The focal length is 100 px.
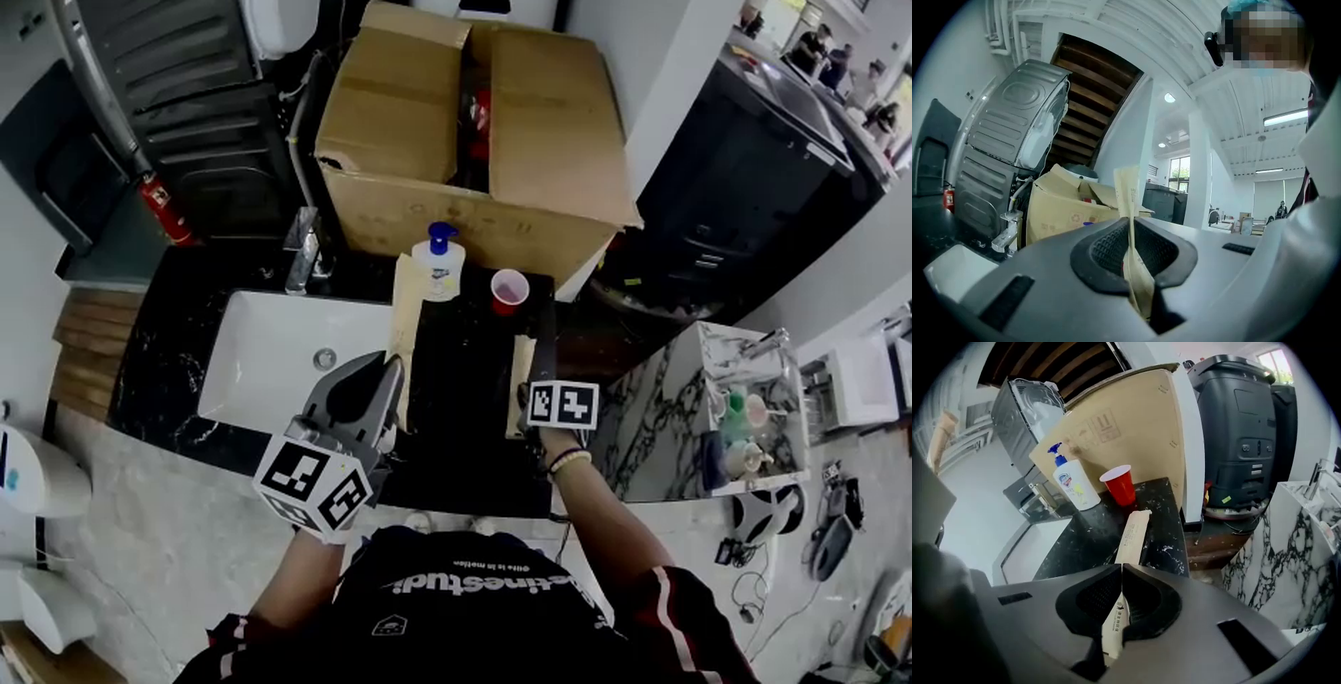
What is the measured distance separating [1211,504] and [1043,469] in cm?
102.3

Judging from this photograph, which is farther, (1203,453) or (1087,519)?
(1203,453)

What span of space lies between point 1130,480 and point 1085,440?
0.165 m

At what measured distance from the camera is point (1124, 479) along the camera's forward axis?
0.190 metres

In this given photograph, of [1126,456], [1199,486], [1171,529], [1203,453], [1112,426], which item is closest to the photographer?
[1171,529]

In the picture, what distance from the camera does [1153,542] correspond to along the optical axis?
147mm

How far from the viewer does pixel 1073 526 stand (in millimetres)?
255

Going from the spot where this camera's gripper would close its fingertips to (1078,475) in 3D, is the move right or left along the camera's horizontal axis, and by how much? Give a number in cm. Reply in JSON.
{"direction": "left", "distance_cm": 11.5}

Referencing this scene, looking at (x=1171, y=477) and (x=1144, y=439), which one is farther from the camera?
(x=1171, y=477)

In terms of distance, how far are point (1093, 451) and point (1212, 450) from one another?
652 mm

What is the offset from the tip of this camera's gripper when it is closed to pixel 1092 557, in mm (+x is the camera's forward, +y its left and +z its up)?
(55, 51, -24)

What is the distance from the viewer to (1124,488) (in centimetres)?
20.4

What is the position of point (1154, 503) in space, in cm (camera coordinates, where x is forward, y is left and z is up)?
(20.8, -6.0, 2.0)

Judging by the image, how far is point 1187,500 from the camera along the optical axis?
1.688 ft

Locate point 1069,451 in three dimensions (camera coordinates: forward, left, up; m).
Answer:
(0.244, 0.164, 0.179)

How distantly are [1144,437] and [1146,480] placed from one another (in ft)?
0.402

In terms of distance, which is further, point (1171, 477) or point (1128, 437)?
point (1171, 477)

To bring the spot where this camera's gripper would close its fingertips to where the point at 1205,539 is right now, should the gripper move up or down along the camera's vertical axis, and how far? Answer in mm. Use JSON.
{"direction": "down", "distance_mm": 143}

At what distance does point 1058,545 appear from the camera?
8.60 inches

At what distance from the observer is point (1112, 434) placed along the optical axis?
20.3 cm

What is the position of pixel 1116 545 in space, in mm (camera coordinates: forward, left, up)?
(165, 15, -54)

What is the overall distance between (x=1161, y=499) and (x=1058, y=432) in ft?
1.046

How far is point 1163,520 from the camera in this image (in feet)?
0.546

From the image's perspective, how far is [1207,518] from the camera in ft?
2.237

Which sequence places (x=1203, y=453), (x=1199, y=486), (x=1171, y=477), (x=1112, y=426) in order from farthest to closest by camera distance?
1. (x=1199, y=486)
2. (x=1203, y=453)
3. (x=1171, y=477)
4. (x=1112, y=426)

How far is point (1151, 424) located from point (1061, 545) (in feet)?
1.136

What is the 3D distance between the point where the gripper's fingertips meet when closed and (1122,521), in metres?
0.101
